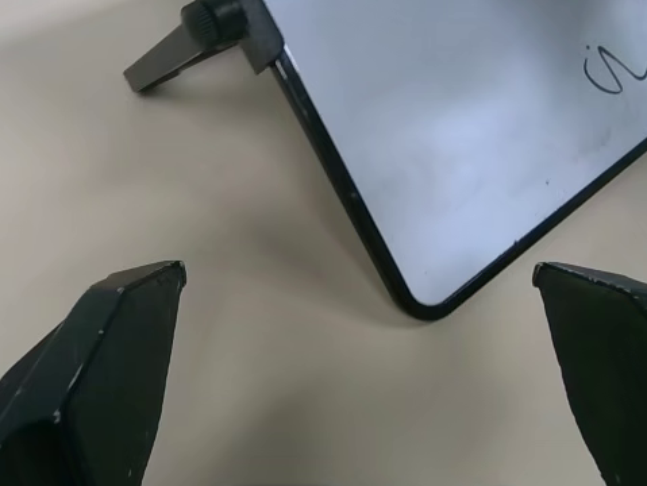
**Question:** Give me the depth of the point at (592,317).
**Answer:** 86 millimeters.

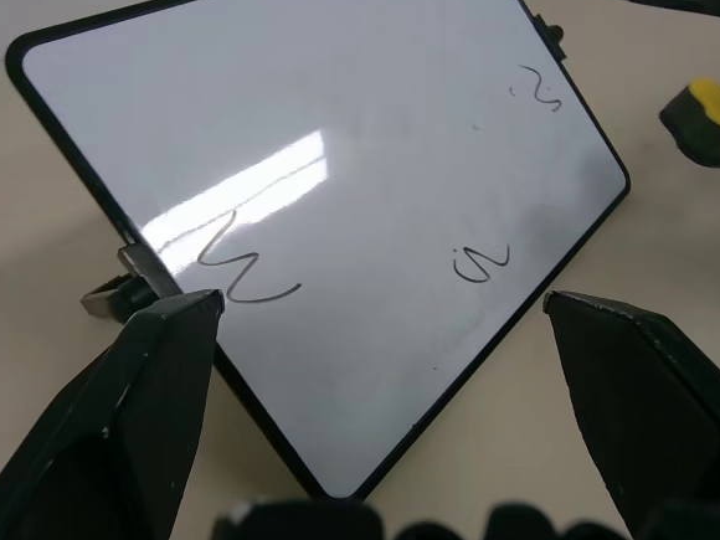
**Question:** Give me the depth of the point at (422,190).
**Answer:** 225 millimeters.

